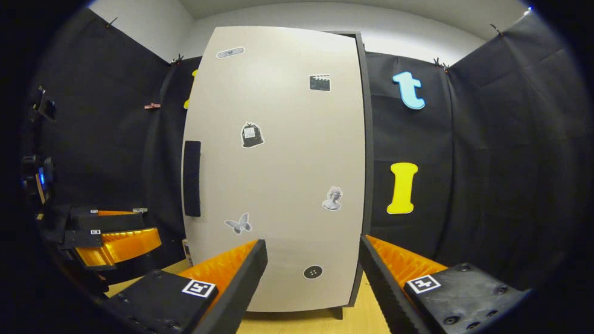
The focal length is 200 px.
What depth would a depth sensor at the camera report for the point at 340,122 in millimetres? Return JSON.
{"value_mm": 356}
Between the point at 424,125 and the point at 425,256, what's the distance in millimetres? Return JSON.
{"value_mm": 820}
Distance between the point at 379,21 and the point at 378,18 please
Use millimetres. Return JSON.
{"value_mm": 56}
